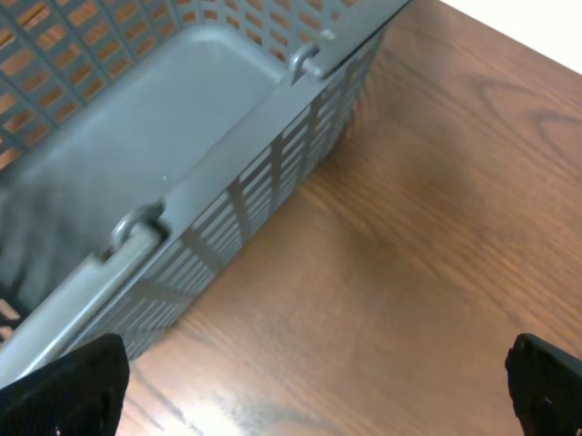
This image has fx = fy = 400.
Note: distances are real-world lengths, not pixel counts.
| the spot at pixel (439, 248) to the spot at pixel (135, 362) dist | 337 mm |
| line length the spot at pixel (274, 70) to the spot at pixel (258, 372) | 335 mm |
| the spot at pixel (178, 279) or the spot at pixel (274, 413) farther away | The spot at pixel (274, 413) |
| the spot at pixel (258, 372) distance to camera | 390 mm |
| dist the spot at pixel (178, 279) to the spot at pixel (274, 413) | 199 mm |
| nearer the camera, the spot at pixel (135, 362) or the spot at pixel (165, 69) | The spot at pixel (135, 362) |
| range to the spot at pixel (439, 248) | 427 mm |
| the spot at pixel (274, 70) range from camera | 465 mm |
